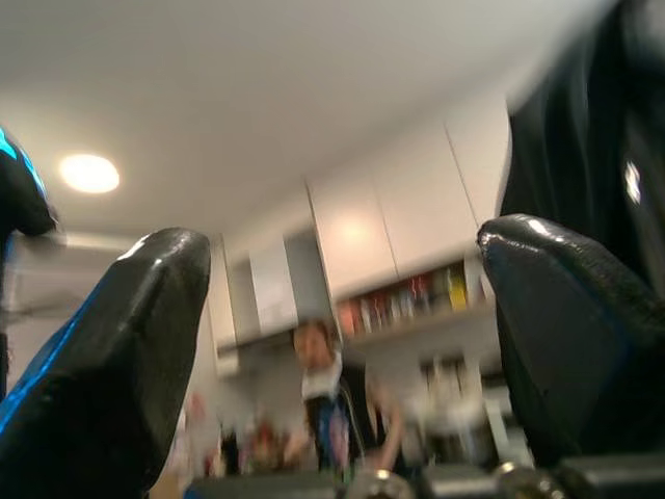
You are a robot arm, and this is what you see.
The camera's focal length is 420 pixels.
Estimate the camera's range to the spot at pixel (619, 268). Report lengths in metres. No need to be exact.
0.07
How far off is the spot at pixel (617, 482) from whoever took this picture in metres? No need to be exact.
0.05
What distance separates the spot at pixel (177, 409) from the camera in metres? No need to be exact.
0.08
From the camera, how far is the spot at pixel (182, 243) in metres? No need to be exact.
0.08
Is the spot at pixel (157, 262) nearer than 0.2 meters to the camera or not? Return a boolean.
true
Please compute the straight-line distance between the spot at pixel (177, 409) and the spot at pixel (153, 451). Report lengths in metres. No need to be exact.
0.01
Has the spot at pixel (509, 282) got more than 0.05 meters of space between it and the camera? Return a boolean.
true
